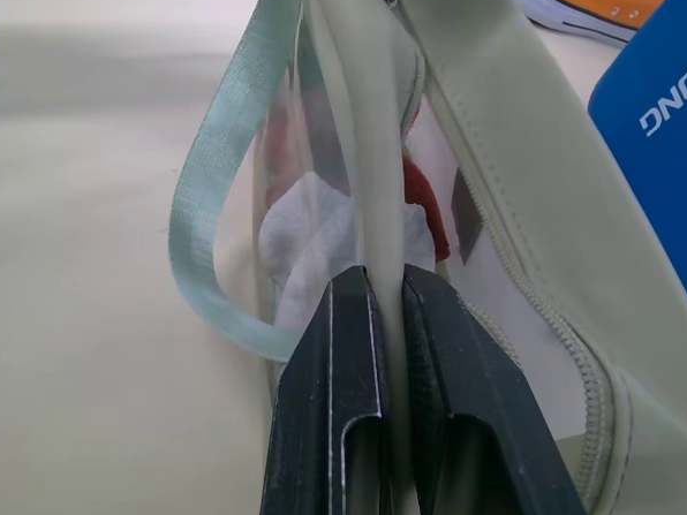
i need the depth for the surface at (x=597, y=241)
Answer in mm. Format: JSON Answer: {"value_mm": 101}
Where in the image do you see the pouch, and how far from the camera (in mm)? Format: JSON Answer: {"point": [501, 247], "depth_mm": 103}
